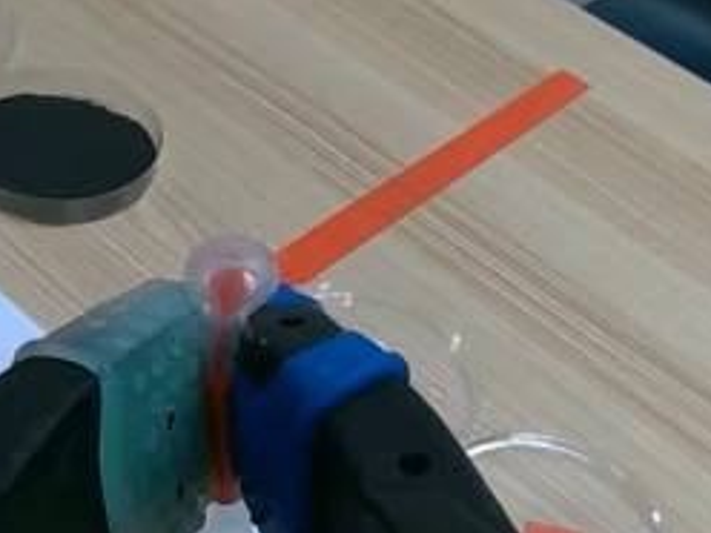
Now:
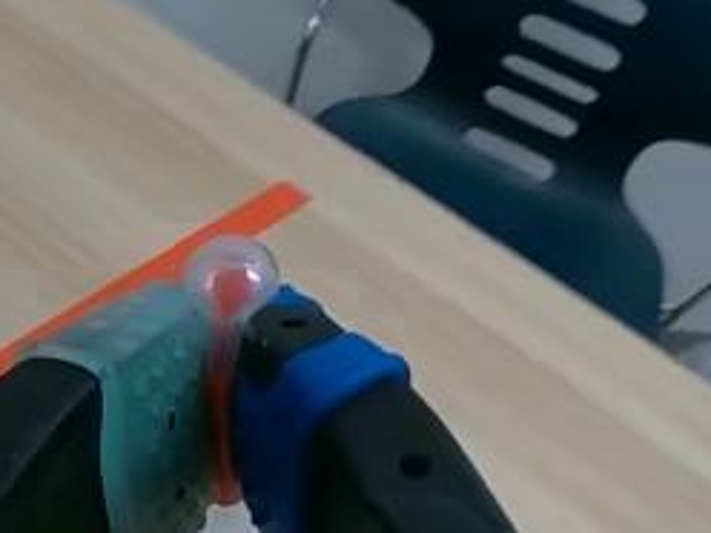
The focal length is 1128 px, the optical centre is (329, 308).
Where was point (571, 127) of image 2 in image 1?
out of view
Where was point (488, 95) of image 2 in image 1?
out of view
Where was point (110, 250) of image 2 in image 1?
[395, 142]
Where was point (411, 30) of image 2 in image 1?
out of view
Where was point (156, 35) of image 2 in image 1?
out of view
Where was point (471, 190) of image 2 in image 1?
out of view
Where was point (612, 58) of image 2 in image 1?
out of view
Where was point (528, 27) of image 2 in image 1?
out of view
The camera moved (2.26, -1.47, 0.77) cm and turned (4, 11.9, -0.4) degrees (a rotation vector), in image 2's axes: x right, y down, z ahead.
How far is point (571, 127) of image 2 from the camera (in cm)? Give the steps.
Same point in image 1: out of view, so can't triangulate
Depth by eye: about 128.1 cm
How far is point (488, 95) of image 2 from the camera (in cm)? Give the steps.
Same point in image 1: out of view, so can't triangulate
Depth by eye: about 128.9 cm
